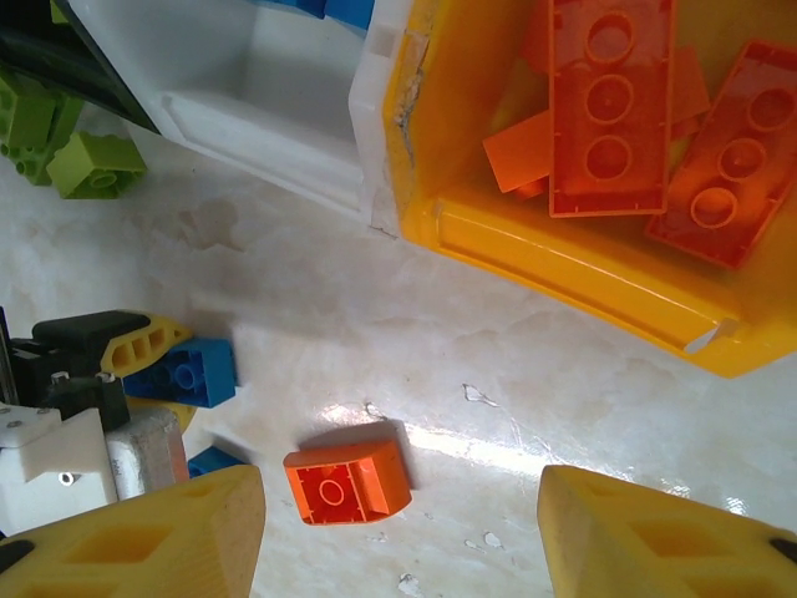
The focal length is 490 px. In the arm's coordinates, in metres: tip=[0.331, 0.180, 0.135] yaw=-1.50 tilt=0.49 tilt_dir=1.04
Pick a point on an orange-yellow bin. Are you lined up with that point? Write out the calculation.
Orange-yellow bin: pixel (463, 84)
Spot straight below the gripper: (520, 338)
Error right in the picture ≈ -0.010 m
Error up in the picture ≈ 0.090 m
Picture right, in the arm's axes = (cos(yaw), sin(yaw)) = (cos(-1.50), sin(-1.50)) = (0.071, -0.997)
Picture up, in the arm's axes = (-sin(yaw), cos(yaw)) = (0.997, 0.071)
Move = error right * picture right + error up * picture up = -0.010 * (0.071, -0.997) + 0.090 * (0.997, 0.071) = (0.089, 0.016) m
Target = tip + move = (0.331, 0.180) + (0.089, 0.016) = (0.420, 0.196) m
Length of the move = sqrt(0.089^2 + 0.016^2) = 0.090 m
Lined up (within 0.02 m)? 0.090 >= 0.02, so no
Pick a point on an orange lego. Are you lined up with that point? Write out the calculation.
Orange lego: pixel (355, 482)
Spot straight below the gripper: (520, 338)
Error right in the picture ≈ -0.068 m
Error up in the picture ≈ -0.070 m
Picture right, in the arm's axes = (cos(yaw), sin(yaw)) = (cos(-1.50), sin(-1.50)) = (0.071, -0.997)
Picture up, in the arm's axes = (-sin(yaw), cos(yaw)) = (0.997, 0.071)
Move = error right * picture right + error up * picture up = -0.068 * (0.071, -0.997) + (-0.070) * (0.997, 0.071) = (-0.075, 0.063) m
Target = tip + move = (0.331, 0.180) + (-0.075, 0.063) = (0.256, 0.243) m
Length of the move = sqrt((-0.075)^2 + 0.063^2) = 0.098 m
Lined up (within 0.02 m)? 0.098 >= 0.02, so no
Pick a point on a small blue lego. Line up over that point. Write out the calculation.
Small blue lego: pixel (194, 374)
Spot straight below the gripper: (520, 338)
Error right in the picture ≈ -0.160 m
Error up in the picture ≈ -0.029 m
Picture right, in the arm's axes = (cos(yaw), sin(yaw)) = (cos(-1.50), sin(-1.50)) = (0.071, -0.997)
Picture up, in the arm's axes = (-sin(yaw), cos(yaw)) = (0.997, 0.071)
Move = error right * picture right + error up * picture up = -0.160 * (0.071, -0.997) + (-0.029) * (0.997, 0.071) = (-0.040, 0.157) m
Target = tip + move = (0.331, 0.180) + (-0.040, 0.157) = (0.291, 0.337) m
Length of the move = sqrt((-0.040)^2 + 0.157^2) = 0.162 m
Lined up before the move (within 0.02 m)? 0.162 >= 0.02, so no
